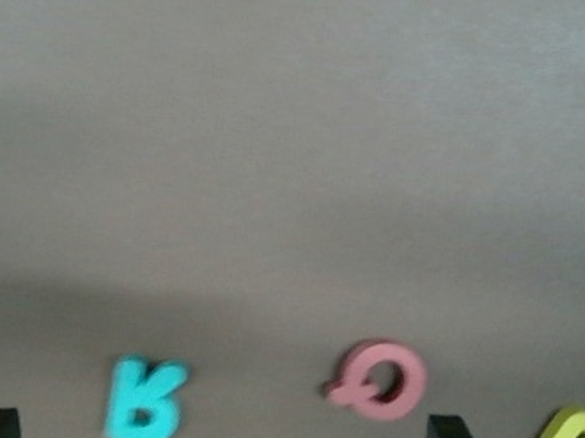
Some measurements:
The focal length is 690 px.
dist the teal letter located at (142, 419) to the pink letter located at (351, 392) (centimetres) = 8.3
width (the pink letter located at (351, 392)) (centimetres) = 3.5
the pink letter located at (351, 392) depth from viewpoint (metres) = 0.272
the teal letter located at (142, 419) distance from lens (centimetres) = 27.1
